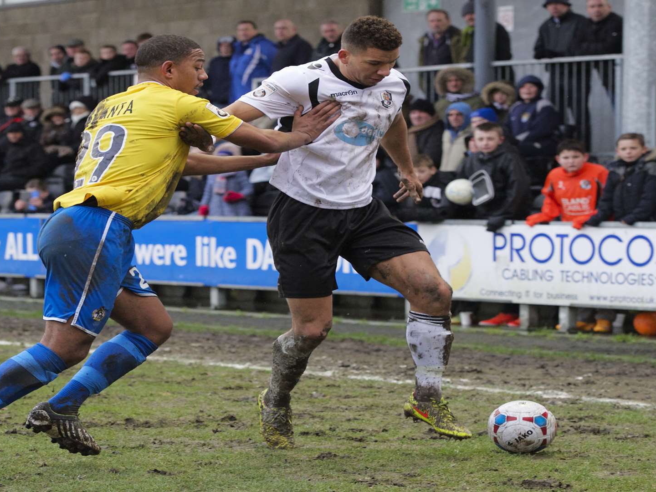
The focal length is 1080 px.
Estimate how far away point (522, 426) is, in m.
5.355
